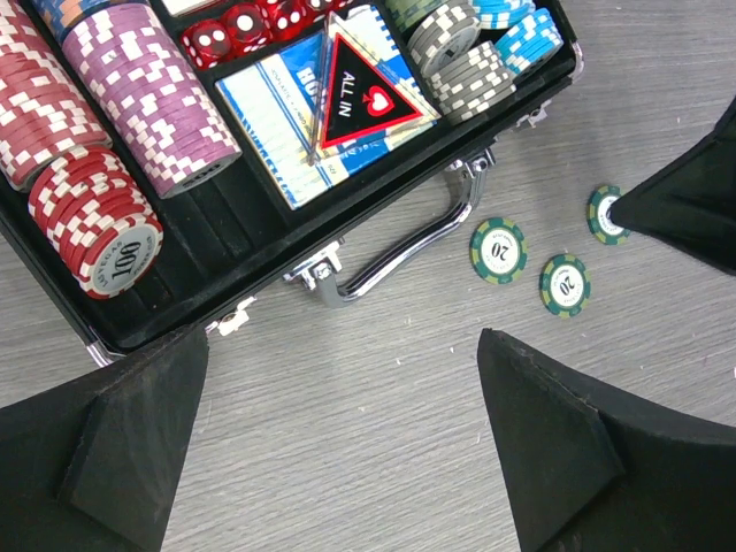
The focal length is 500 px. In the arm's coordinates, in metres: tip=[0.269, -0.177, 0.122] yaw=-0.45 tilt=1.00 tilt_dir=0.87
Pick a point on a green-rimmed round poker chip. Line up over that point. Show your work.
Green-rimmed round poker chip: pixel (500, 252)
Where the gripper would land: (265, 330)
Offset right in the image ≈ 0.139 m
Offset up in the image ≈ 0.045 m
Image right, in the arm's axes = (cos(yaw), sin(yaw)) = (cos(-0.45), sin(-0.45)) = (0.900, -0.435)
Image up, in the arm's axes = (-sin(yaw), cos(yaw)) = (0.435, 0.900)
Move = offset right · image right + offset up · image up = 0.139 · (0.900, -0.435) + 0.045 · (0.435, 0.900) = (0.145, -0.020) m
Target = tip + move = (0.269, -0.177) + (0.145, -0.020) = (0.414, -0.197) m
Length of the move = √(0.145² + (-0.020)²) = 0.146 m
Lined up before the move (within 0.02 m)? 0.146 ≥ 0.02, so no
